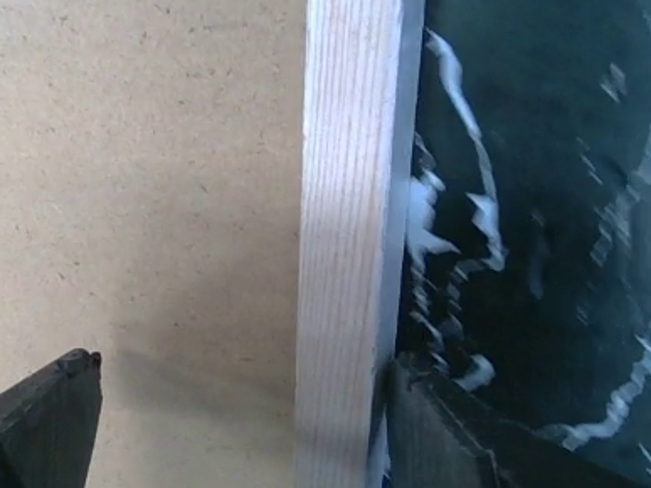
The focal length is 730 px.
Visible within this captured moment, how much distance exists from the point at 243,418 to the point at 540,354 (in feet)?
0.23

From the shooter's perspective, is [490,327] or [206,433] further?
[206,433]

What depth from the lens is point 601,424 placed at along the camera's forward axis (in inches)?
5.69

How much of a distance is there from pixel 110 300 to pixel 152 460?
0.04 m

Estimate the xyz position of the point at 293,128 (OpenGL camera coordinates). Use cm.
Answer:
(-0.6, 2.2, -14.2)

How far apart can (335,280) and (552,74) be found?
53 millimetres

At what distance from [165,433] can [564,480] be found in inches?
4.66

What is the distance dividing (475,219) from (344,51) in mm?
39

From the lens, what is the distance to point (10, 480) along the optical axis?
92 millimetres

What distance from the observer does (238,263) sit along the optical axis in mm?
155

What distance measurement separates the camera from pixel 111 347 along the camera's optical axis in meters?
0.17

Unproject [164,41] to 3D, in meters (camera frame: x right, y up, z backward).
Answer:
(-0.032, 0.040, -0.144)

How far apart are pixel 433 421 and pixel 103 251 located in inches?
3.62

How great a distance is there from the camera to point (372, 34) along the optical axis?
0.414 feet

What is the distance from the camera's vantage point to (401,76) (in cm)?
12.8

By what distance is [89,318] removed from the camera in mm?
171

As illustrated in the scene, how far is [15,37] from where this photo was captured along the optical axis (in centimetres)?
15.3

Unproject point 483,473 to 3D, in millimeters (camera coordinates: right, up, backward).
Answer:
(18, -26, -83)

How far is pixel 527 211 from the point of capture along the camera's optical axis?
0.14 metres

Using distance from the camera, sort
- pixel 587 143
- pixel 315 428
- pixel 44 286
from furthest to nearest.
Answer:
pixel 44 286, pixel 315 428, pixel 587 143

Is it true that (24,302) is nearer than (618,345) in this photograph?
No

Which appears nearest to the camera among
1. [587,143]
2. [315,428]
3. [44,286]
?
[587,143]

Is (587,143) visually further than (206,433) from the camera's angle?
No
